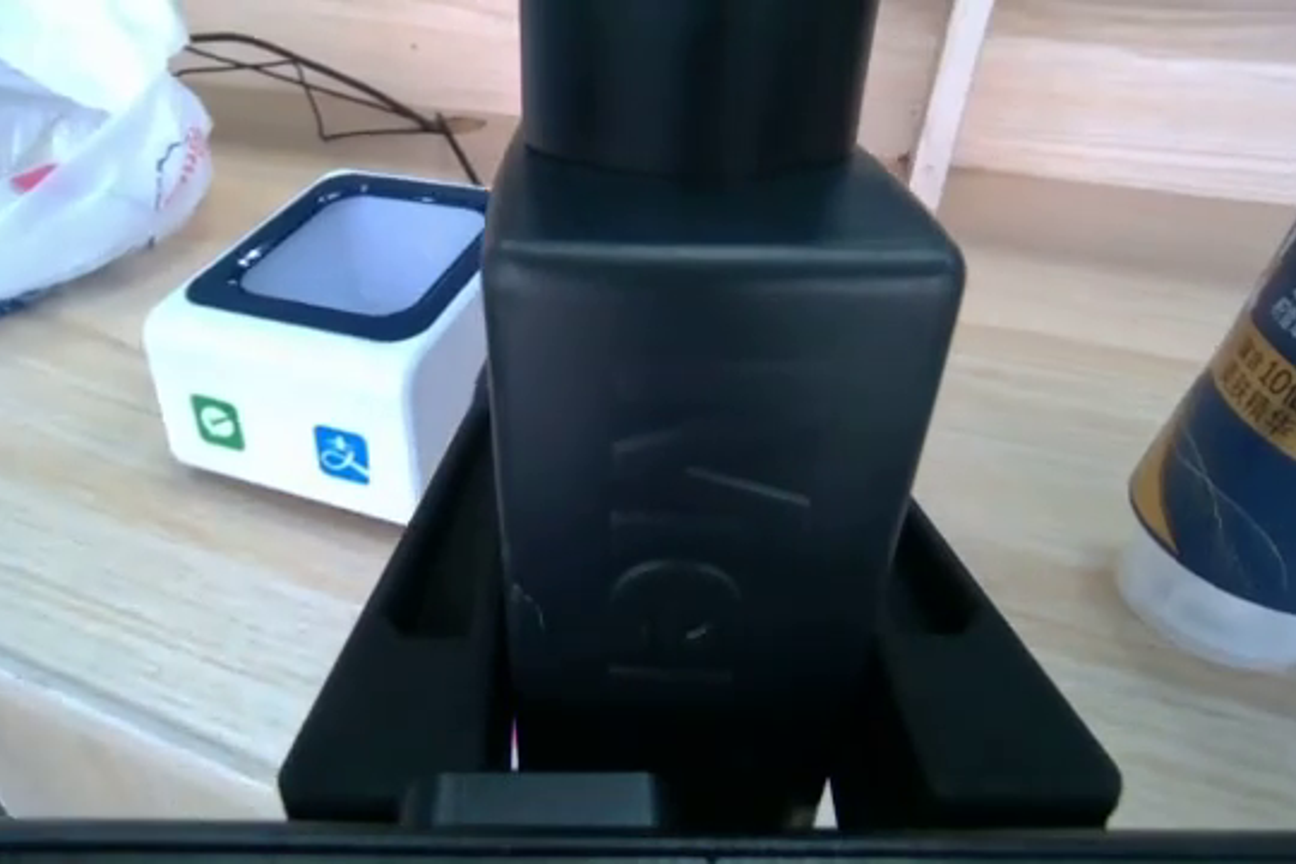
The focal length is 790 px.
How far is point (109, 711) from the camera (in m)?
0.197
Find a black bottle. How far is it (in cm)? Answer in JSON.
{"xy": [726, 272], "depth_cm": 5.6}
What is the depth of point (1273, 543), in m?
0.163
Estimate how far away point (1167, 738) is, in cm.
18.4
